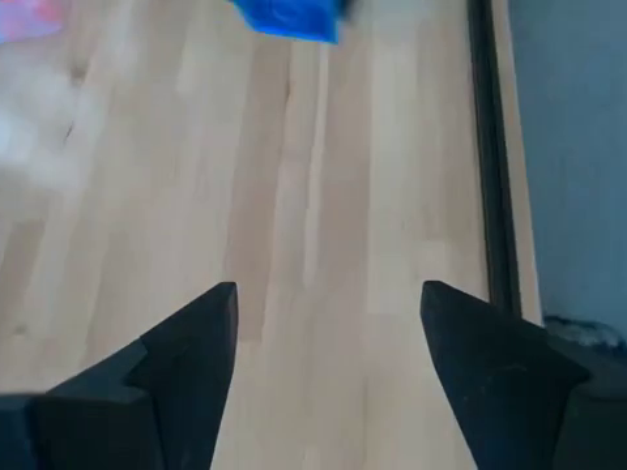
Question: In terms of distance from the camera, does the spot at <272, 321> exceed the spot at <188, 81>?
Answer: No.

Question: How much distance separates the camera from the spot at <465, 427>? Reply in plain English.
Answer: As far as I can tell, the spot at <465, 427> is 8.9 cm from the camera.

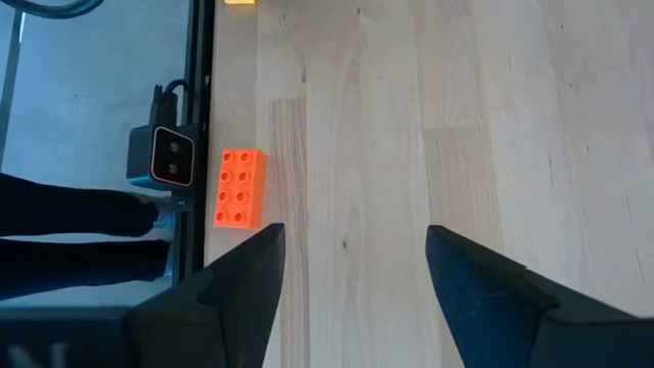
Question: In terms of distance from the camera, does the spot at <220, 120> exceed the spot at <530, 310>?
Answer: Yes.

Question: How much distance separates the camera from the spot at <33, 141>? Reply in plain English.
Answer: As far as I can tell, the spot at <33, 141> is 139.8 cm from the camera.

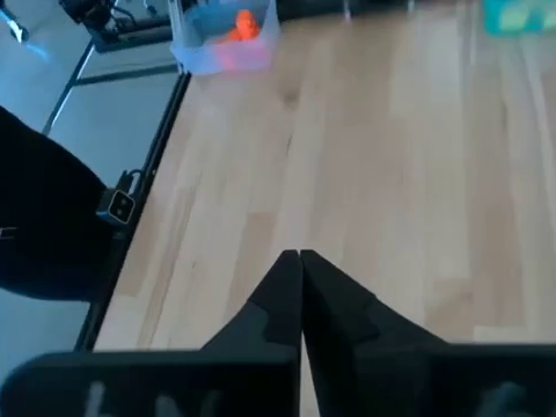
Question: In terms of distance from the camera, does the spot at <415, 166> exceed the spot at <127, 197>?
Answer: No.

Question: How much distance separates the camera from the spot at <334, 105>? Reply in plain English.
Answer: As far as I can tell, the spot at <334, 105> is 58.5 cm from the camera.

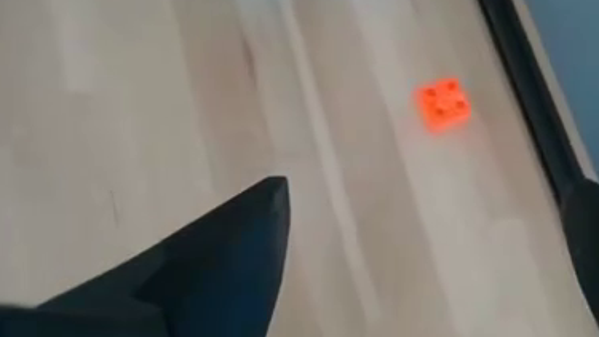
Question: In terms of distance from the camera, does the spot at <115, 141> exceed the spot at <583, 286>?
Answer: Yes.

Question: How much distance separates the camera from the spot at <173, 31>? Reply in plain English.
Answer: As far as I can tell, the spot at <173, 31> is 42.4 cm from the camera.

